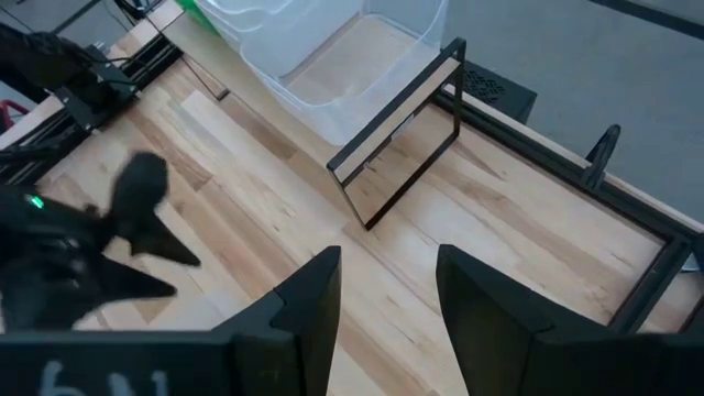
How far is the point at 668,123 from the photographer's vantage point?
4.254ft

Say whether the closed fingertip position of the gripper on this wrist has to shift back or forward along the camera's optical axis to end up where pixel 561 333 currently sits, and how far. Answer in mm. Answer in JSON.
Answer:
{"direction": "back", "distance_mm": 51}

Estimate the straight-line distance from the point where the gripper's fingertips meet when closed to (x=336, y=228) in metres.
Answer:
0.412

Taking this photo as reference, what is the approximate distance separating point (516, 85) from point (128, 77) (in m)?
0.871

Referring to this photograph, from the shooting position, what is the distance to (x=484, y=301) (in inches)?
2.85

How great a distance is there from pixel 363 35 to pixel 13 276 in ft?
1.318

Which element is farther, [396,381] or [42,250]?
[396,381]

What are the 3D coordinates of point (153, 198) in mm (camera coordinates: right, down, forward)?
(-159, -3, 277)

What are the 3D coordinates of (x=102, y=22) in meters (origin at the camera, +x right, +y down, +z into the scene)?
(-1.403, -0.984, 1.948)

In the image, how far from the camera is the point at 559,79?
146.2 centimetres

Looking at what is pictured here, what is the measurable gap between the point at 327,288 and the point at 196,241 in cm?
53.6

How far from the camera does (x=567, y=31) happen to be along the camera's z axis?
1549 millimetres

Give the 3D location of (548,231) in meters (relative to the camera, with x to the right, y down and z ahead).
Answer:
(0.244, 0.038, 0.458)

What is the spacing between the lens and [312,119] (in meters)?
0.350

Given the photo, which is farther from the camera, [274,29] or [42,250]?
[274,29]

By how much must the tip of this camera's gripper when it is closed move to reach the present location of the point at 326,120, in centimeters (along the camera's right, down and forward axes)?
(-4.1, -9.6, 23.5)

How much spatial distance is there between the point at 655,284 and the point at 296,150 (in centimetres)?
50.6

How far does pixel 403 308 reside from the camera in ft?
1.496

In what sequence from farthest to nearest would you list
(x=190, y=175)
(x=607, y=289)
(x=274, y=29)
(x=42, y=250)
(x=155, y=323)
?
(x=190, y=175) > (x=155, y=323) > (x=607, y=289) > (x=274, y=29) > (x=42, y=250)

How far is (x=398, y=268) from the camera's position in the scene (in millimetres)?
477

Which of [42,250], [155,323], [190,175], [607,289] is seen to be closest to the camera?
[42,250]

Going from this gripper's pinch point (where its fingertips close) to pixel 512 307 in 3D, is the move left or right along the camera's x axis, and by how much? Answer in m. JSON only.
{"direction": "right", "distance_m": 0.019}

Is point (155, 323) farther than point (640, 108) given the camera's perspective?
No

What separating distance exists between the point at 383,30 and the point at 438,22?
0.300 ft

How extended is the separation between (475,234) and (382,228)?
126mm

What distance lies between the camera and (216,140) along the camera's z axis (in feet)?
2.073

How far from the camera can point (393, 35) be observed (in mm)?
429
